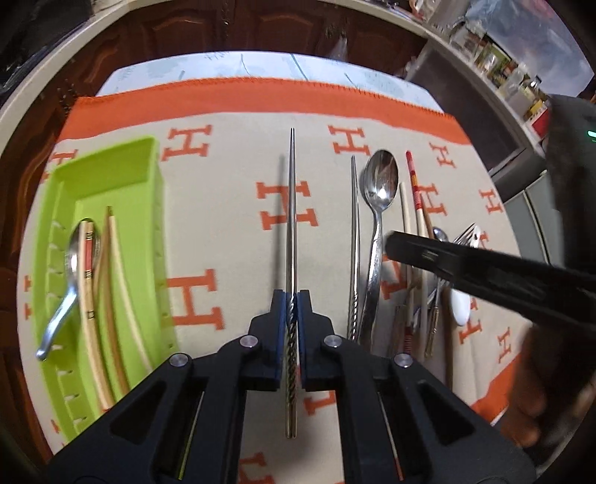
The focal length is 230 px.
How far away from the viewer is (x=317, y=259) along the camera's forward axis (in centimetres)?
17.9

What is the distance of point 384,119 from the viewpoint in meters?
0.28

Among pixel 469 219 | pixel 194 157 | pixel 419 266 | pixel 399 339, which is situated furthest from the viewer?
pixel 469 219

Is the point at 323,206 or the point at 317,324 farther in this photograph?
the point at 323,206

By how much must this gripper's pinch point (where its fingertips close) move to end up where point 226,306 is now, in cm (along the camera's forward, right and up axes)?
(2.2, -4.6, -1.6)

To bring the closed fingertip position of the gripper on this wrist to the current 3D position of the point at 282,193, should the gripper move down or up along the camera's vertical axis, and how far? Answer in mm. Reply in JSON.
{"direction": "up", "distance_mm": 70}

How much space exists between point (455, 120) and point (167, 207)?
1.714ft

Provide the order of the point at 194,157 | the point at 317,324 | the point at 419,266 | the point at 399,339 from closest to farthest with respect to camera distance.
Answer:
the point at 317,324
the point at 419,266
the point at 399,339
the point at 194,157

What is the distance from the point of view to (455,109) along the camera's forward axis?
0.57 m

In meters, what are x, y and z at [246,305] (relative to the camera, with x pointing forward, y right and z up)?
(0.155, -0.033, -0.051)

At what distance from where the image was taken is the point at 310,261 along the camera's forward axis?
17.7 cm

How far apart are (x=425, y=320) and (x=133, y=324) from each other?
0.768ft

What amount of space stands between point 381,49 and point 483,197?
2.546 feet

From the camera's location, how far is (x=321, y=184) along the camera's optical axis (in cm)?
20.7

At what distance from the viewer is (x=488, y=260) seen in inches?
2.46

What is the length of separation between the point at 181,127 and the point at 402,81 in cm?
45.5

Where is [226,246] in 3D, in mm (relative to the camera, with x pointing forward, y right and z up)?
(169, -50, -9)

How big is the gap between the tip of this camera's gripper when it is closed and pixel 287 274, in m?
0.04

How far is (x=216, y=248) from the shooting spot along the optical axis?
0.546 feet

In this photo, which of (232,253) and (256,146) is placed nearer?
(232,253)

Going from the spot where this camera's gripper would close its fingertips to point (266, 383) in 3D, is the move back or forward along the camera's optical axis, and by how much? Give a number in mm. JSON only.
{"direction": "back", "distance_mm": 67}

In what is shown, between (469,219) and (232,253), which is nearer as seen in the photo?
(232,253)

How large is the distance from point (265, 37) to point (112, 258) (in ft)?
2.67

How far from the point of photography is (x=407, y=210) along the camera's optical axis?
0.705 feet

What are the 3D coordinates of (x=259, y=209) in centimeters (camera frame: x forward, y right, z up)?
(18.5, -2.7, 2.0)

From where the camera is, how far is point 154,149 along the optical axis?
13.5 centimetres

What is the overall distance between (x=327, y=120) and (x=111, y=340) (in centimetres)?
30.6
